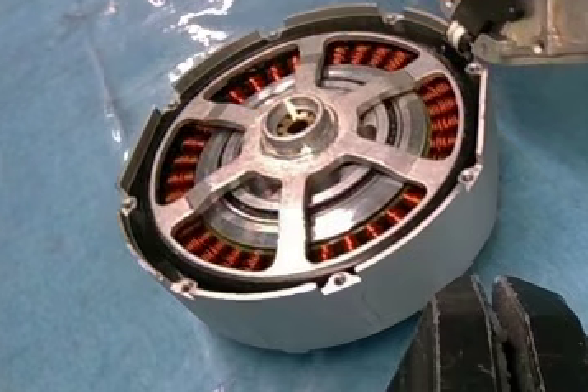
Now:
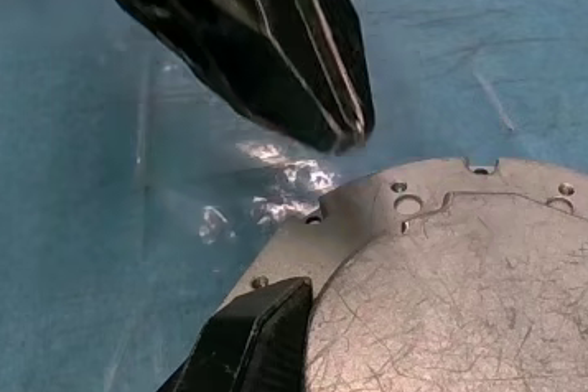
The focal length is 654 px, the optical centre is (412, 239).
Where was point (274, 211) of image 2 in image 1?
hidden
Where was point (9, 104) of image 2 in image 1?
[0, 94]
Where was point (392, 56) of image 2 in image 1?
out of view
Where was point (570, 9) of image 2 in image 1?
out of view
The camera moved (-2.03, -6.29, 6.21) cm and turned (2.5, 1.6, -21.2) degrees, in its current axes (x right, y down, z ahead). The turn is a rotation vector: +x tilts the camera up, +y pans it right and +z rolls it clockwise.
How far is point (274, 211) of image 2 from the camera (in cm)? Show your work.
Match in image 1: hidden, so can't triangulate
Depth by eye ≈ 16.7 cm
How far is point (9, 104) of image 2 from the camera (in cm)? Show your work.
Match in image 1: (0, 94)
Lens distortion: too large to triangulate
Depth by eye ≈ 19.1 cm
